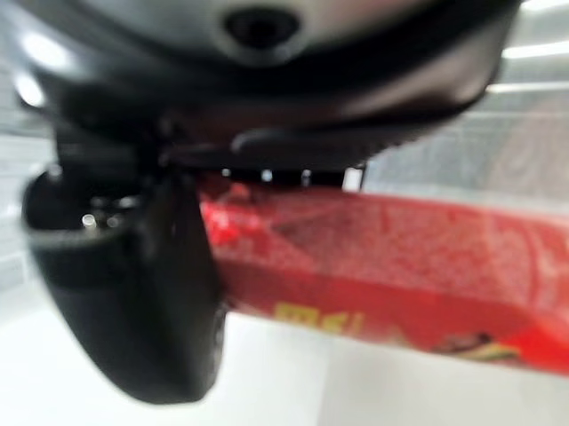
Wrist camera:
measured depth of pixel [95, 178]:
61 mm
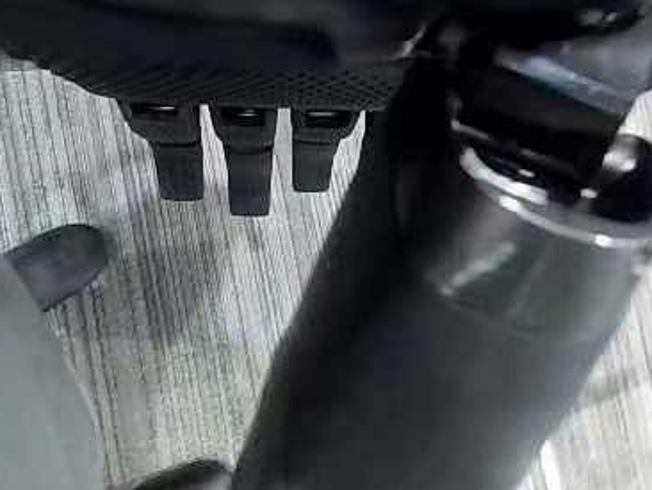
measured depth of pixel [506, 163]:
66 mm
